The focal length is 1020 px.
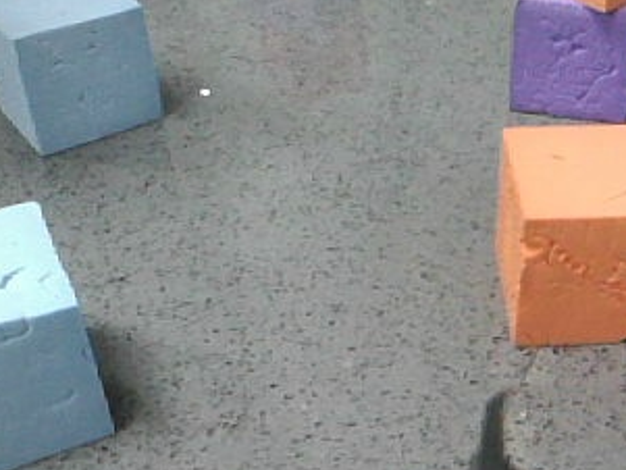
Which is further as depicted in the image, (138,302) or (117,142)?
(117,142)

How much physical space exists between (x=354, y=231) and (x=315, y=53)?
0.540 feet

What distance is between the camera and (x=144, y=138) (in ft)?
1.662

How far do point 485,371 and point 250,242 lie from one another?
12.2 centimetres

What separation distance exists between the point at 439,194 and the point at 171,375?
0.150 m

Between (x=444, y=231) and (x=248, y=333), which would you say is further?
(x=444, y=231)

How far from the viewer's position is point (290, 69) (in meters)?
0.555

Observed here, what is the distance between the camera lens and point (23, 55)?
468 mm

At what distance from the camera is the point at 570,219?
1.104 feet

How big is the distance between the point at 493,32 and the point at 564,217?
268mm

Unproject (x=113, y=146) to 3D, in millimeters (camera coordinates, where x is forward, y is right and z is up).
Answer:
(503, -93, 41)

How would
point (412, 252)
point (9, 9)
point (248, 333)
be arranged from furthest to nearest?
point (9, 9) > point (412, 252) > point (248, 333)

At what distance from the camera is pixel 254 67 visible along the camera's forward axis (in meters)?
0.558

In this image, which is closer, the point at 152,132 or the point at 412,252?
the point at 412,252

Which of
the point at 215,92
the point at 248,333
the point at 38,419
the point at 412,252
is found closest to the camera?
the point at 38,419

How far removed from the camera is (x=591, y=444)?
1.095ft

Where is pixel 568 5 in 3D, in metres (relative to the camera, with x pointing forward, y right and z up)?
(0.467, 0.118, 0.106)

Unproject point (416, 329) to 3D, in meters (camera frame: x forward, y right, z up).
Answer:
(0.385, 0.039, -0.036)

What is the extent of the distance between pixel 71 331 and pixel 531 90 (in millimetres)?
273

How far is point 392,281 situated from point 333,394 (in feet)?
0.213

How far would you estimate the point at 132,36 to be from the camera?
49.0 centimetres

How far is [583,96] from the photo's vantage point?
492 mm

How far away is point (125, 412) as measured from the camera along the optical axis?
0.362m
